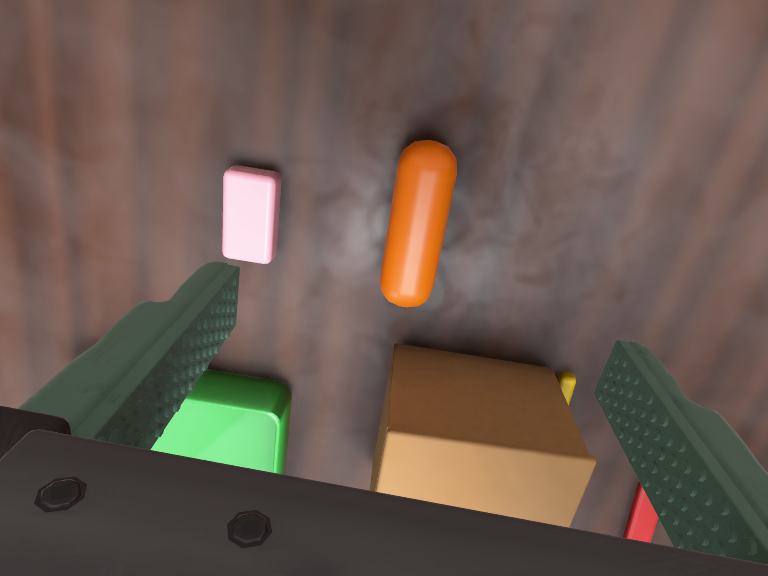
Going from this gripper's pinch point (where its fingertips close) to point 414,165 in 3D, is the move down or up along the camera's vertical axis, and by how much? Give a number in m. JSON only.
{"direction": "up", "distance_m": 0.072}

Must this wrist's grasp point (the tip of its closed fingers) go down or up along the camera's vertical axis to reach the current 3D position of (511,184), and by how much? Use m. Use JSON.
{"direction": "up", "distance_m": 0.068}

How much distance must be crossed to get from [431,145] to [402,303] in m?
0.084

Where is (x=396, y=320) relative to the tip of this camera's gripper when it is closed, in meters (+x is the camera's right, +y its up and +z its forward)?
(-0.004, -0.007, 0.158)

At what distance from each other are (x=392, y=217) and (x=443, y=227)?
27 mm

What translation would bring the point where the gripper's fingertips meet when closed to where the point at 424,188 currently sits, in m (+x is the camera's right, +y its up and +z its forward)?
(0.008, 0.061, 0.094)

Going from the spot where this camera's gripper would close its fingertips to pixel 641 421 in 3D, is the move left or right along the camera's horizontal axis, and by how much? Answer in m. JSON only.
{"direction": "right", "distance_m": 0.053}

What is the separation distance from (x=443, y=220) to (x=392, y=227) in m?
0.026

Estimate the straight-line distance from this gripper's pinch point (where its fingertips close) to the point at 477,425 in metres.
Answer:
0.122

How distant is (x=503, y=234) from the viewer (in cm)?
28.4

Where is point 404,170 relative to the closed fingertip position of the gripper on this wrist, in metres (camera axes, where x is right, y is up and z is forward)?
(-0.002, 0.070, 0.095)

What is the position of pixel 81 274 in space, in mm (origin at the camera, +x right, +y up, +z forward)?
(-185, 8, 311)

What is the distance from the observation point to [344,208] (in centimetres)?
28.3

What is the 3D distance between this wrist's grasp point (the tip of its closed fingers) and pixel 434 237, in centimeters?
11.4

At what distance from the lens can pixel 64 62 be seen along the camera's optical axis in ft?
0.856

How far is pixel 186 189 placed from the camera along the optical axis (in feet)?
0.933

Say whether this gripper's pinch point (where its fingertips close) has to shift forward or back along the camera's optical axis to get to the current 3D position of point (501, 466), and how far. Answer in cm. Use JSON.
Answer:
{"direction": "forward", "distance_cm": 9.3}

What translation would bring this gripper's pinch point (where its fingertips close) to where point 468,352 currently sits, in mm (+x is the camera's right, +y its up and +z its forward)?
(41, -27, 164)

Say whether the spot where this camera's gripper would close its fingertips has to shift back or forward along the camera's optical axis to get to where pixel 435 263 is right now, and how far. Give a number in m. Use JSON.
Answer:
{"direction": "forward", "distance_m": 0.116}

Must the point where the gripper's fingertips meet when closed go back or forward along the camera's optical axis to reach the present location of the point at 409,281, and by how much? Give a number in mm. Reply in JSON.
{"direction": "forward", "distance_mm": 114}
